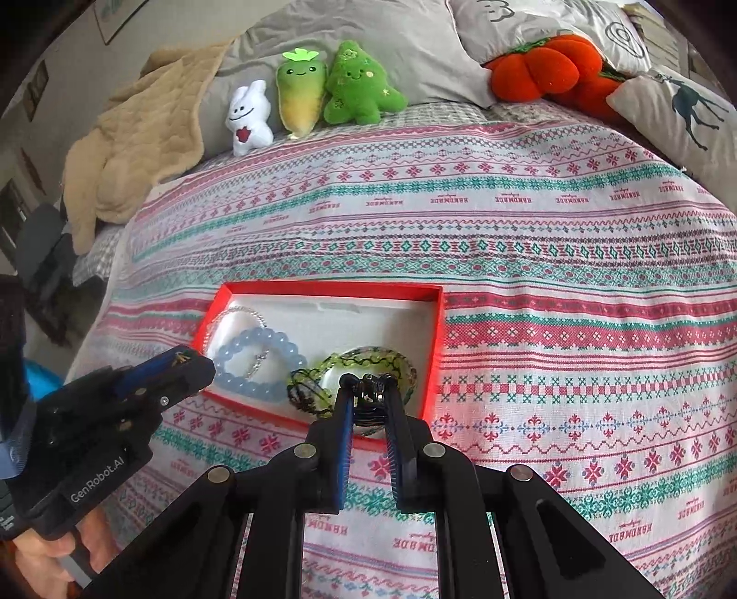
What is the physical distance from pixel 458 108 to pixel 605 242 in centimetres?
47.7

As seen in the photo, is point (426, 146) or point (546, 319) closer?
point (546, 319)

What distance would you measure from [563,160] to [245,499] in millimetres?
401

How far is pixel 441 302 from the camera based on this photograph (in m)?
0.153

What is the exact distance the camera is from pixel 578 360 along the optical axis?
161 millimetres

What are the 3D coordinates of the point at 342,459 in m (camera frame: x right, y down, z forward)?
(-0.008, 0.039, 0.075)

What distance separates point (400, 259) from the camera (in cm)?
24.5

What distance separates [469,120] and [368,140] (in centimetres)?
25.0

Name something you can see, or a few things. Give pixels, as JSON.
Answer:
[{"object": "green bracelet", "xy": [323, 369]}]

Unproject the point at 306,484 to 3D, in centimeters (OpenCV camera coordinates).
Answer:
(-1.7, 4.4, 6.8)

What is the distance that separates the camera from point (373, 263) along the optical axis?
243 millimetres

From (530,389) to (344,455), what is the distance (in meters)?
0.139

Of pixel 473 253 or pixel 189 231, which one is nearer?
pixel 473 253

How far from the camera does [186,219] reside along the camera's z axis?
0.403m

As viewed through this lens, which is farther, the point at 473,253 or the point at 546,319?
the point at 473,253

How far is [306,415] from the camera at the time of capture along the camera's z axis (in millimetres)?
147

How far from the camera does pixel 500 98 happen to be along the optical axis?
18.24 inches

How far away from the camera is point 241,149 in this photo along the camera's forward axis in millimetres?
504
